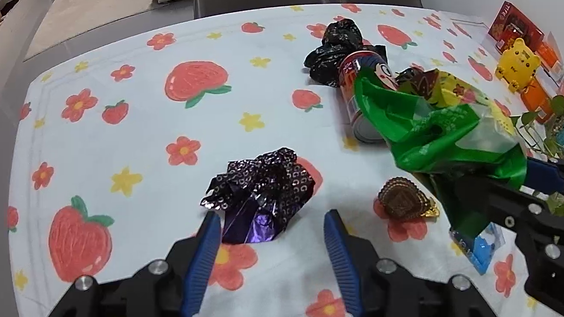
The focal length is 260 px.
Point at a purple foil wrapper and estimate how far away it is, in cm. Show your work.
Position in the image: (259, 194)
Edges: (234, 160), (281, 231)
Span in pixels = sqrt((281 - 234)^2 + (231 - 160)^2) = 85 px
True span: about 6.9 cm
Distance = focal length * true span / span in pixels = 260 * 6.9 / 85 = 21.1 cm
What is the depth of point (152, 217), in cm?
20.3
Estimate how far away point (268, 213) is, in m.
0.202
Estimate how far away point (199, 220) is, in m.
0.207
